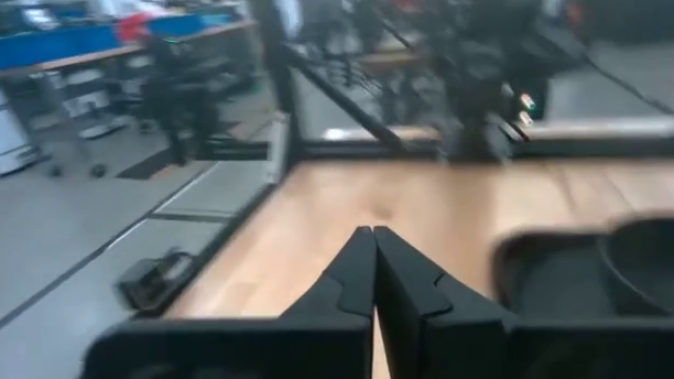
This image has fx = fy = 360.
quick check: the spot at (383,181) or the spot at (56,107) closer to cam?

The spot at (383,181)

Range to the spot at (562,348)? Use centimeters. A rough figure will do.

Approximately 3 cm

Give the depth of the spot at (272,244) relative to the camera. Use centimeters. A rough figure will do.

Approximately 51 cm

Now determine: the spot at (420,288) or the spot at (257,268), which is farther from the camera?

The spot at (257,268)

